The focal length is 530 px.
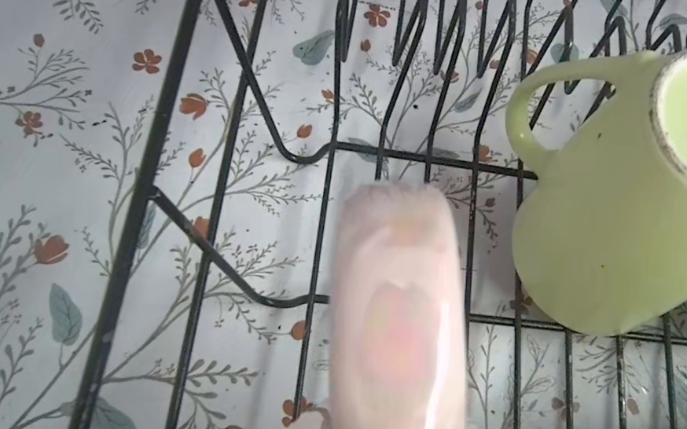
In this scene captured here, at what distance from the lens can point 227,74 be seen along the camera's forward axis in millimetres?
335

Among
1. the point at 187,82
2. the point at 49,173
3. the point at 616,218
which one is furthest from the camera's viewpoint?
the point at 187,82

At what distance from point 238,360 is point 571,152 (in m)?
0.18

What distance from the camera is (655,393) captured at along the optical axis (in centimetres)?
25.5

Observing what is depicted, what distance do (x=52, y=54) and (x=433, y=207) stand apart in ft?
1.08

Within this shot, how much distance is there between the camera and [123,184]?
304 millimetres

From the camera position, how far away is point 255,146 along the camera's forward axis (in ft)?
1.03

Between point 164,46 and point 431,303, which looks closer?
point 431,303

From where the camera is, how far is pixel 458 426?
2.65 inches

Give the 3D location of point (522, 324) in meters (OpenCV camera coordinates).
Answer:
(0.095, 0.055, 0.269)

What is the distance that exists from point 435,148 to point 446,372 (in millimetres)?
257

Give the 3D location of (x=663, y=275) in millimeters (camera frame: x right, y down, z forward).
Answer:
(118, 21, 182)

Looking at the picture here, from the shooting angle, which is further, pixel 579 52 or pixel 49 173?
pixel 579 52

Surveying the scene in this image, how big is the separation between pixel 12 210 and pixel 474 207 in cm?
24.5

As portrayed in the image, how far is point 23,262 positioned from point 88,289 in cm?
3.6

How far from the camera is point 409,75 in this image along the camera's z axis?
33.7 centimetres

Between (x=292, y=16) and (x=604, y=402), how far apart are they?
282 millimetres

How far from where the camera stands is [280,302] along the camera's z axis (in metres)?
0.27

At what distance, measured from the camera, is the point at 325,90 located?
13.06 inches

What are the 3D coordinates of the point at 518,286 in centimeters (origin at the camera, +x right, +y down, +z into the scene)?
(9.3, 3.6, 27.4)

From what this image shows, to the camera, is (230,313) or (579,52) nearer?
(230,313)

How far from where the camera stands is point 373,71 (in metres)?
0.34

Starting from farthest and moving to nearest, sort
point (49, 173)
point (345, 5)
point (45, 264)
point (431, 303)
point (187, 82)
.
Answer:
point (345, 5)
point (187, 82)
point (49, 173)
point (45, 264)
point (431, 303)
